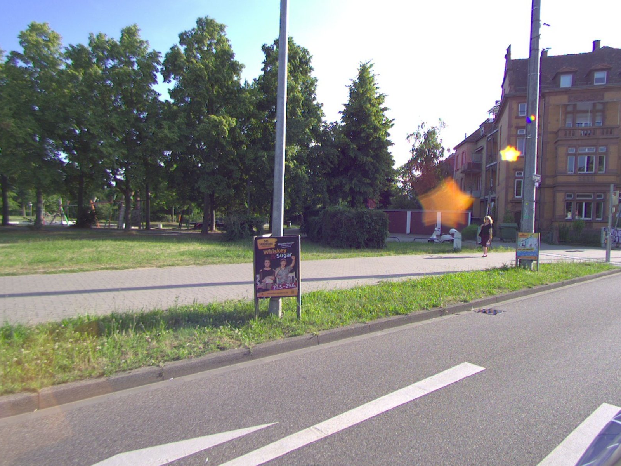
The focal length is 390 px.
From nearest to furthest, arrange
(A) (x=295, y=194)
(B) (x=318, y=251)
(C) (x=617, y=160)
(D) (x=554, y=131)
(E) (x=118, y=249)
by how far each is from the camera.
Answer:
(E) (x=118, y=249) → (B) (x=318, y=251) → (A) (x=295, y=194) → (C) (x=617, y=160) → (D) (x=554, y=131)

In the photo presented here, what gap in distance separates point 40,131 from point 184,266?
17.9 metres

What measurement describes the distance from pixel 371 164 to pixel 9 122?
20059mm

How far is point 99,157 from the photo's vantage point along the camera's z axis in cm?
2081

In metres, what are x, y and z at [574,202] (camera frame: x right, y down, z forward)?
(22.00, -2.45, 31.84)

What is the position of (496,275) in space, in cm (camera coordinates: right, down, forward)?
(515, 112, 1060)

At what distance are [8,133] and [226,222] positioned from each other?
458 inches

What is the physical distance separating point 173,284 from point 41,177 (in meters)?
18.2

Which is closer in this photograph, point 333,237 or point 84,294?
point 84,294

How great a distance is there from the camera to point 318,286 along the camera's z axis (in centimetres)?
712

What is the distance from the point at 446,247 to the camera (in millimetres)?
19901

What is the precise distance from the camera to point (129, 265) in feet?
31.3

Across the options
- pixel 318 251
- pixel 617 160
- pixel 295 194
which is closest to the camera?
pixel 318 251

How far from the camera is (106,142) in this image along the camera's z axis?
66.5 ft

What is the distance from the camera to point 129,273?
8529mm

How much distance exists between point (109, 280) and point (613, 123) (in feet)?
123

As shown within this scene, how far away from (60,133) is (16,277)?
20335 millimetres

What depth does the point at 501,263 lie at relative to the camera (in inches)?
538

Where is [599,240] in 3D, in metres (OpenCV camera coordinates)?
(20.99, 0.51, 27.80)

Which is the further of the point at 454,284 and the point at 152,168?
the point at 152,168

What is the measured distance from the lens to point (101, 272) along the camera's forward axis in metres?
8.45

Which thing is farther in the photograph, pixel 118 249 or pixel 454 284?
pixel 118 249

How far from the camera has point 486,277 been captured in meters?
10.0
